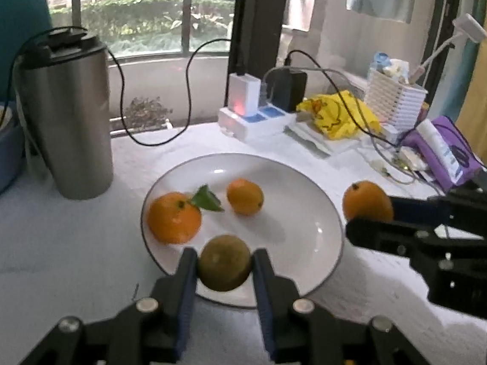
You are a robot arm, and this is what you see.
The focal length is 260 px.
### Should a rope on the steel tumbler be pulled leftwards to centre it in the frame?
No

### Between the green leaf and the steel tumbler, which would max() with key set to pixel x return, the steel tumbler or the green leaf?
The green leaf

### If a ripple spread out evenly in all directions from the camera, which object would it pass second, the green leaf or the greenish-yellow fruit at <225, 263>?
The green leaf

### Plotting raw top-origin pixel (x, y) centers on a standard y-up chart, which point sits nearer the chart's top, the greenish-yellow fruit at <225, 263> or the steel tumbler?
The greenish-yellow fruit

